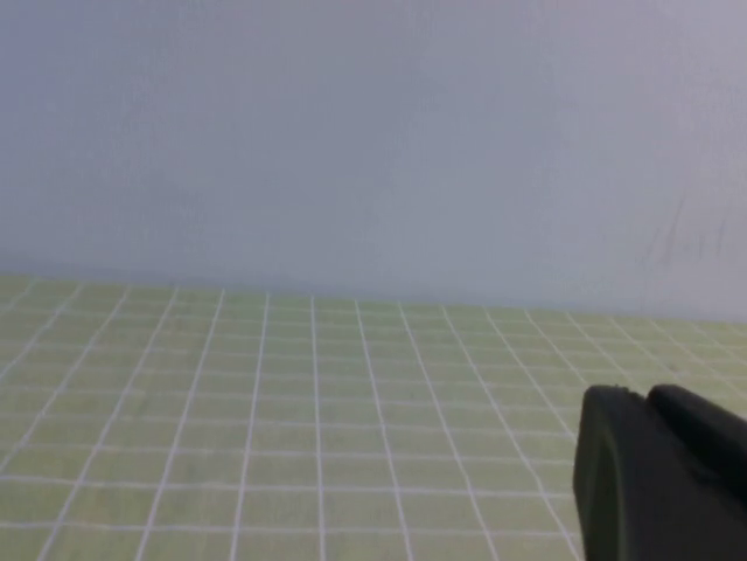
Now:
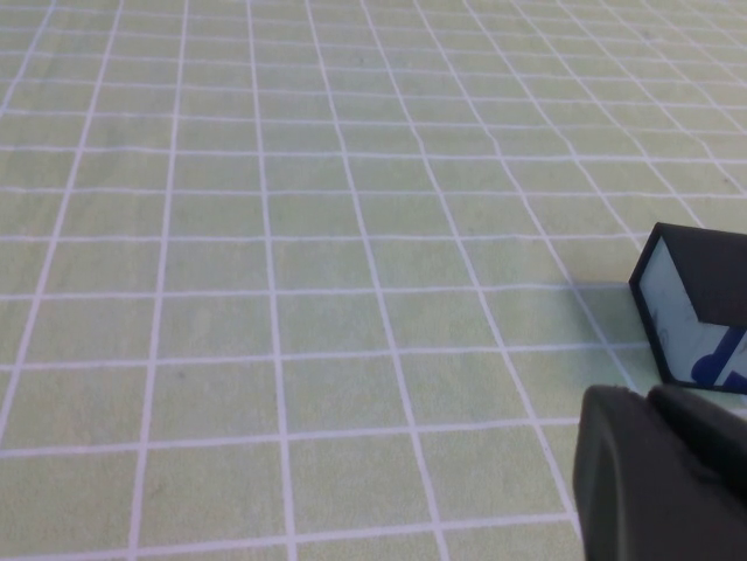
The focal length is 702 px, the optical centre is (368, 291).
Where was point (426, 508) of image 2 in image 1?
out of view
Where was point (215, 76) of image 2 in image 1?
[283, 411]
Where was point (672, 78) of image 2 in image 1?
hidden
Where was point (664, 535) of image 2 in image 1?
on the gripper
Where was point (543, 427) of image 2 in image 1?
out of view
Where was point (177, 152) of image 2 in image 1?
[246, 488]
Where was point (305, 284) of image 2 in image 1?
out of view
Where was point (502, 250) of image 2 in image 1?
out of view
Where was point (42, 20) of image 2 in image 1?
[139, 360]
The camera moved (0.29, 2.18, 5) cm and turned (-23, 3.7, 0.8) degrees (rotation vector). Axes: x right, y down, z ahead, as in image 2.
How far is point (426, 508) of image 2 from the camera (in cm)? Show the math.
In image 1: out of view, so can't triangulate
Estimated depth ~ 24.1 cm
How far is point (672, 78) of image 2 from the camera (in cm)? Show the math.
In image 1: hidden, so can't triangulate
Estimated depth ~ 56.3 cm
